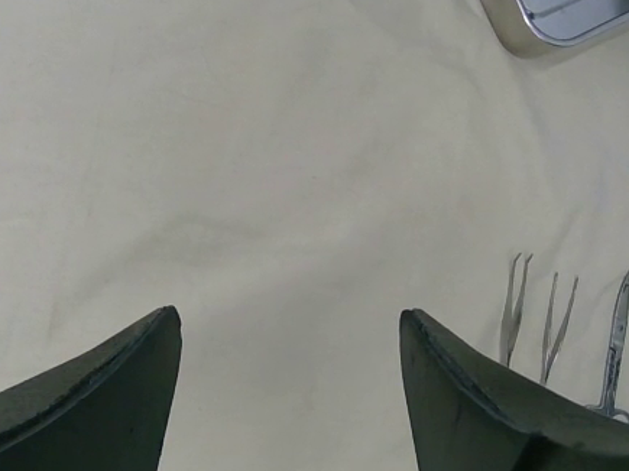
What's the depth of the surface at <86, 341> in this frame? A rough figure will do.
Roughly 14 inches

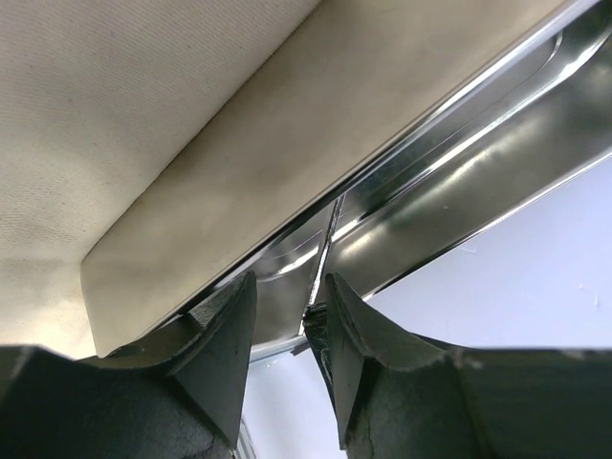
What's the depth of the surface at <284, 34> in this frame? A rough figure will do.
Roughly 4 inches

